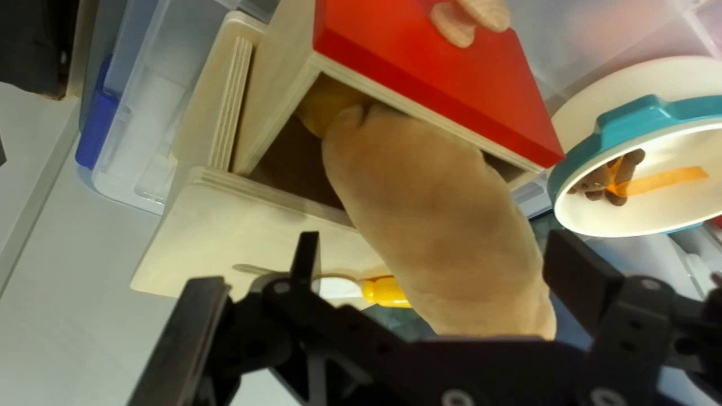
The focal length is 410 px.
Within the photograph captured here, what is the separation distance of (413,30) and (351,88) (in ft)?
0.100

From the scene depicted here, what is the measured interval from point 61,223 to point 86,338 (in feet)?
0.941

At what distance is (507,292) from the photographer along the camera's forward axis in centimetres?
15.2

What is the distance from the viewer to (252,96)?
0.628ft

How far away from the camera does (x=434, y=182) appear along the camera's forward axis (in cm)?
14.6

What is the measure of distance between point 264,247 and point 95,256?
1031 mm

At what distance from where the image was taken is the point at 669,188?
11.85 inches

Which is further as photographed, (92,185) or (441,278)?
(92,185)

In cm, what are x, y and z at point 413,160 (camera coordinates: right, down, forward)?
(1.9, -1.5, 14.6)

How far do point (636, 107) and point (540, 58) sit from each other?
0.206ft

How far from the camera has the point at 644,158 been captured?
309mm

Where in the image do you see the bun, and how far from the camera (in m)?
[440,225], 0.148 m

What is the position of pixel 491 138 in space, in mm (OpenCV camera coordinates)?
(49, -24, 154)

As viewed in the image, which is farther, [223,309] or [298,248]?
[298,248]

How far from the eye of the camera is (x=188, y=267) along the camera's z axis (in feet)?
0.758

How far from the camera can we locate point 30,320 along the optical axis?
904 millimetres

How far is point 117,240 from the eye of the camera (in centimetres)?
108.2

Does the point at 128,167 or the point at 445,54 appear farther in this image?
the point at 128,167
